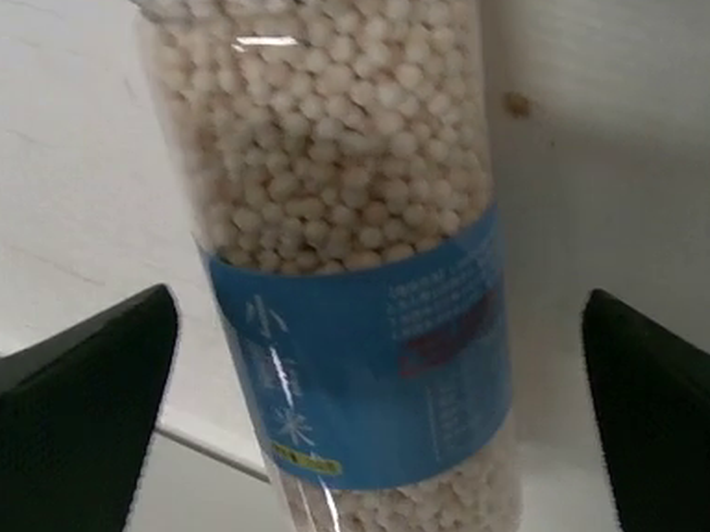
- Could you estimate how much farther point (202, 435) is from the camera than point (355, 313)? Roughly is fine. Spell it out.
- fourteen centimetres
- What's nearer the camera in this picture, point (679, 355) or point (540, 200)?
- point (679, 355)
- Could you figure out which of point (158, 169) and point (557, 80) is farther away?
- point (158, 169)
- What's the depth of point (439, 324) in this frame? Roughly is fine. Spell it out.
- thirteen centimetres
